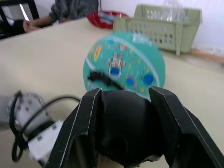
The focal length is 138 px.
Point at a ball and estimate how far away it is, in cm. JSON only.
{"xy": [124, 67], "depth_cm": 22.6}
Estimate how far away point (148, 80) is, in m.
0.232
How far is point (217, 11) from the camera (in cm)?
56.3
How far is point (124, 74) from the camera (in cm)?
22.6
